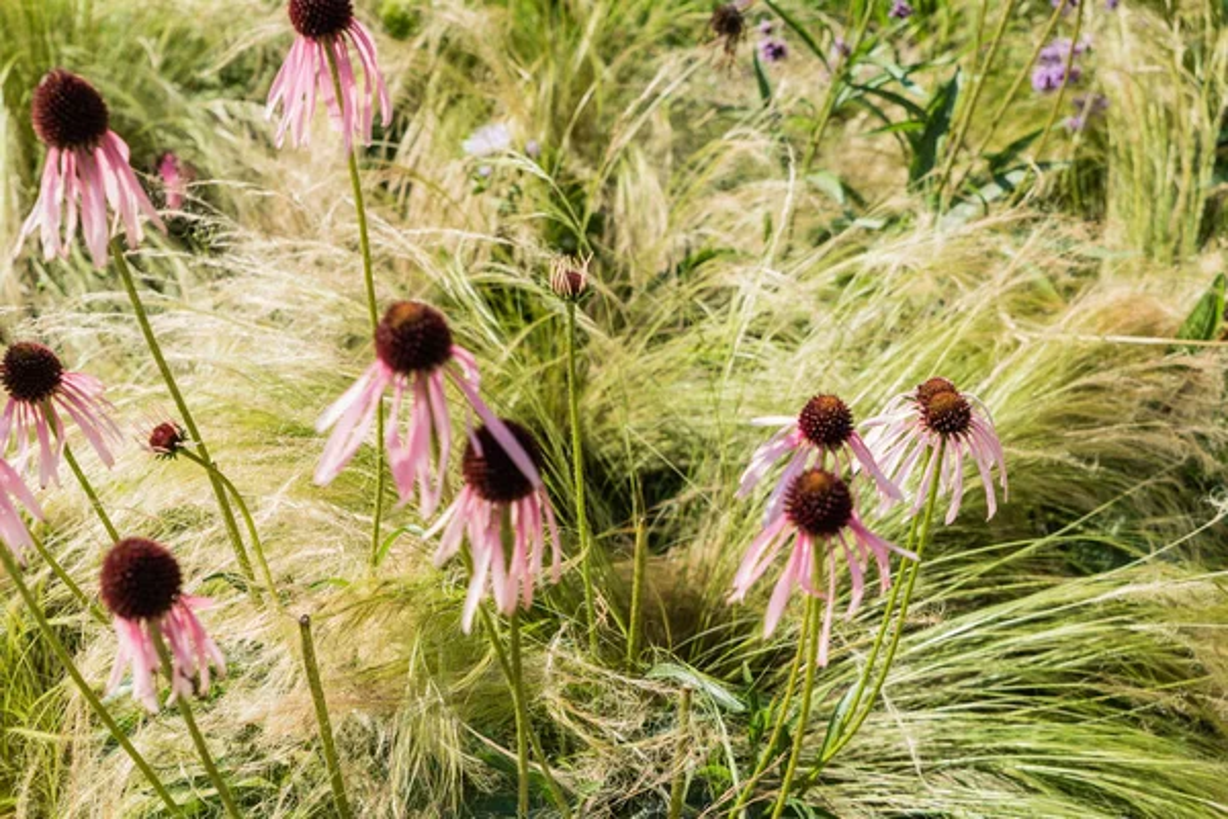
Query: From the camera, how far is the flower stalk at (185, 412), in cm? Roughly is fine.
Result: The flower stalk at (185, 412) sits about 80 cm away.
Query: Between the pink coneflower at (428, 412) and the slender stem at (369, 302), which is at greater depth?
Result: The slender stem.
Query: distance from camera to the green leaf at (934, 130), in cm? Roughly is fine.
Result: That's 127 cm.
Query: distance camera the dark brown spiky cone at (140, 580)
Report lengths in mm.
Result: 643 mm, roughly.
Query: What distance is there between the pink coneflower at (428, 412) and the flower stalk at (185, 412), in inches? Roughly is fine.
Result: Roughly 9 in.
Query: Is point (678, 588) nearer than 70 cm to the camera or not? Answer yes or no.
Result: No.
